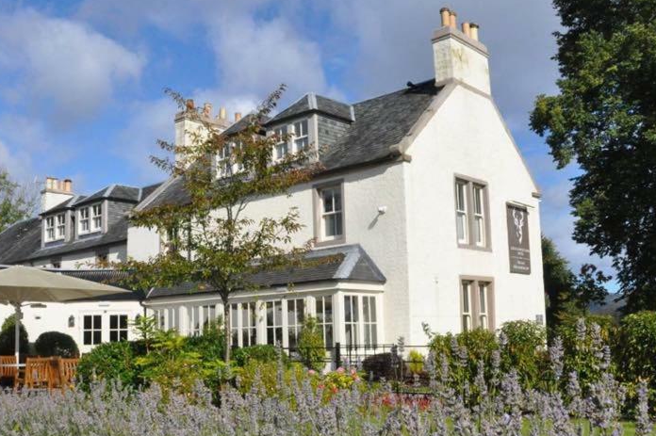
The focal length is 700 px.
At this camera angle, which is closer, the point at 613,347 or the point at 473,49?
the point at 613,347

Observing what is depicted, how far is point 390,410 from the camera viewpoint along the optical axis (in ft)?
13.9

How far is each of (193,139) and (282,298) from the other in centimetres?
747

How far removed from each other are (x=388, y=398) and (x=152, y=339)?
8380 mm

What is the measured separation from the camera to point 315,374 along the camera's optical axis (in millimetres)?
9585

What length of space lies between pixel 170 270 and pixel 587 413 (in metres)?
9.52

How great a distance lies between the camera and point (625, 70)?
2096 cm

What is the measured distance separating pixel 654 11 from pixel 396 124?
8.86 meters

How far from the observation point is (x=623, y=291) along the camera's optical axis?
22.9 metres

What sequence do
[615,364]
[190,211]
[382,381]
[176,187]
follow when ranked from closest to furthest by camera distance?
[382,381] < [615,364] < [190,211] < [176,187]

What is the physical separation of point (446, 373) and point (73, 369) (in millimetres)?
11774

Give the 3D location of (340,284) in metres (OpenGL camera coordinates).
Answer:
(0.33, -1.74, -18.05)

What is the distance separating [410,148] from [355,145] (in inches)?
98.9

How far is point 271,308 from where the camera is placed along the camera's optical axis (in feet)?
67.0

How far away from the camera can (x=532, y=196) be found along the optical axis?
81.6 feet

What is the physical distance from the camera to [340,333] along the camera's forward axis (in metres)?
18.2

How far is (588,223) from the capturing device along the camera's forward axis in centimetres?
2274

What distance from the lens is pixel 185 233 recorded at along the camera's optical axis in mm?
13593

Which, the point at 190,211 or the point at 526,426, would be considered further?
the point at 190,211

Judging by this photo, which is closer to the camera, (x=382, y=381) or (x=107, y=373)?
(x=382, y=381)

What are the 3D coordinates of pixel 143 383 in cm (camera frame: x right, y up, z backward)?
(-317, -286, -1190)

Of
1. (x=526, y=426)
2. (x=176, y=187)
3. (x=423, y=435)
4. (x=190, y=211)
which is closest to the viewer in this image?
(x=423, y=435)

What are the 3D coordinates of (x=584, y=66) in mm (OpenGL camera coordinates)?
(7934, 4686, -21752)
